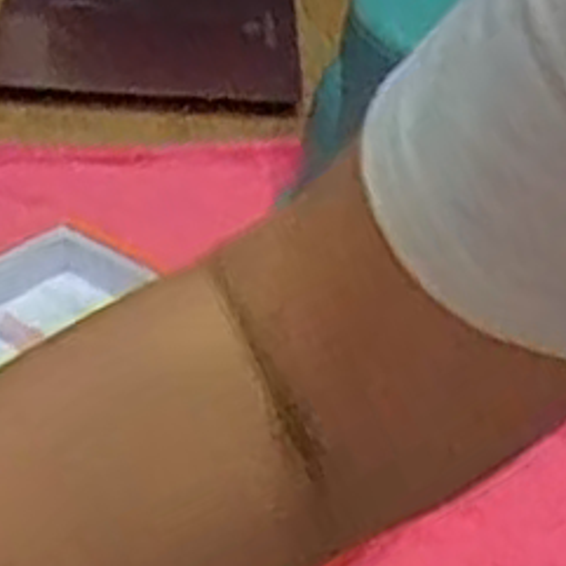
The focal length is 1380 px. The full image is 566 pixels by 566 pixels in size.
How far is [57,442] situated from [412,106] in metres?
0.107

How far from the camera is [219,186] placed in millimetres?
1055

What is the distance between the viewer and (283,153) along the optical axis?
1049 mm

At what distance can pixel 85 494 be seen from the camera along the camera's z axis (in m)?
0.303

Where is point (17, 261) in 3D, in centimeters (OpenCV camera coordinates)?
(-16.7, -1.4, 88.7)

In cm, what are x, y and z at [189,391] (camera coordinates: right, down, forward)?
(-2.1, 2.4, 31.8)

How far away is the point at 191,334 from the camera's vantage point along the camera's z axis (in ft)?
1.107

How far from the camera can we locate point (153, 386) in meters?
0.316

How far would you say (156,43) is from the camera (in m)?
1.527

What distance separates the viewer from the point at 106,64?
1.503 metres

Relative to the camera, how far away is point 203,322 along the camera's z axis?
0.343m

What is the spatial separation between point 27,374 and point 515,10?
0.476 feet

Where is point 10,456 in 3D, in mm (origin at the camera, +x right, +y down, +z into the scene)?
(-56, 36, 294)

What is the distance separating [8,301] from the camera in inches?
35.15
